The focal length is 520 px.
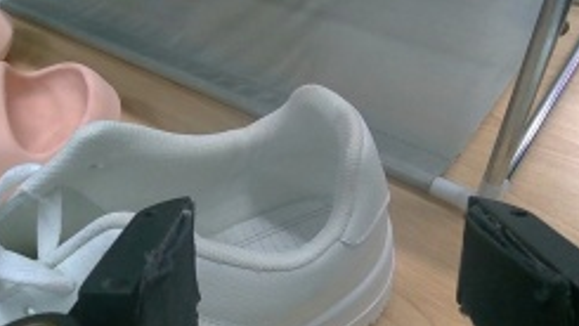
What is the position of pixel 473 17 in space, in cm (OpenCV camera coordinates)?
(14.6, -11.4, 41.6)

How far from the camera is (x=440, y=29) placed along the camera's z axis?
407 mm

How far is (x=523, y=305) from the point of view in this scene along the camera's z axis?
7.7 cm

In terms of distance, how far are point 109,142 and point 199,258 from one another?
0.193 ft

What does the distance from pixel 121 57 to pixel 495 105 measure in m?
0.276

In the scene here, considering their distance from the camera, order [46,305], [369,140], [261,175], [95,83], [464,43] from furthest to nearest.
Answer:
[464,43] > [95,83] > [261,175] > [369,140] > [46,305]

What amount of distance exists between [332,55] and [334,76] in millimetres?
27

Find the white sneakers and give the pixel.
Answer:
(256, 239)

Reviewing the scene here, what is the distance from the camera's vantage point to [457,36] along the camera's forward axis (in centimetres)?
39.8

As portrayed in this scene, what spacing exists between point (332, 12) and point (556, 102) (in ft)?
0.618

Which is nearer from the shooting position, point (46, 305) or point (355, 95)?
point (46, 305)

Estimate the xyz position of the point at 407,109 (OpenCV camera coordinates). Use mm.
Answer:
(77, -34, 341)

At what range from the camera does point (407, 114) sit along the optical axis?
338 millimetres

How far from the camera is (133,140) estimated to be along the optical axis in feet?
0.636

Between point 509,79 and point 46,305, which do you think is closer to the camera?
point 46,305

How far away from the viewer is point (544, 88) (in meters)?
0.351

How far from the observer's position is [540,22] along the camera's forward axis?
0.201 metres

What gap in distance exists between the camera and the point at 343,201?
0.602ft
